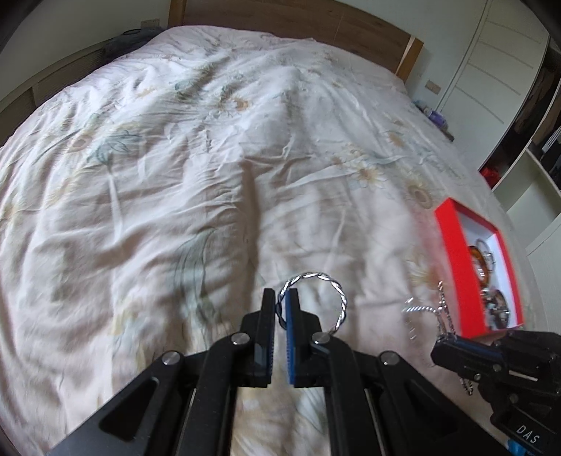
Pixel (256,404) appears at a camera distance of 12 cm.
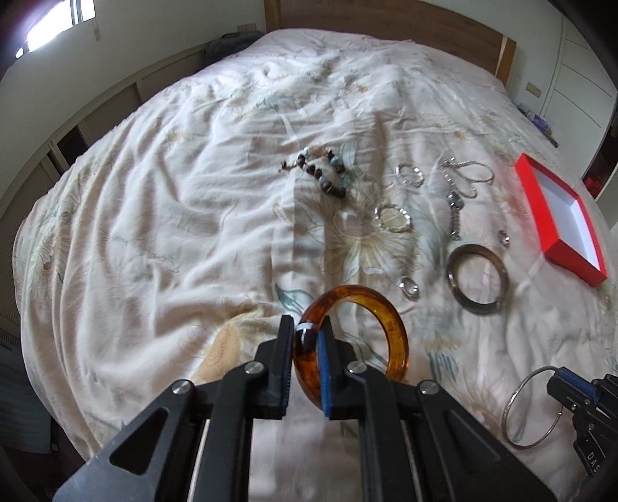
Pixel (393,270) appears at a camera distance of 20 cm.
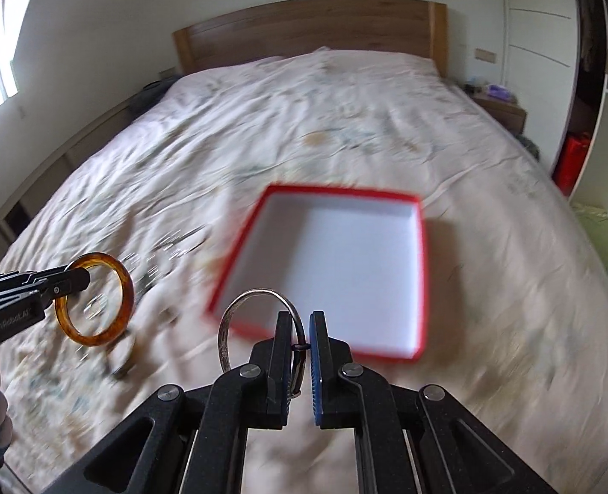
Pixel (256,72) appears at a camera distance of 113 cm.
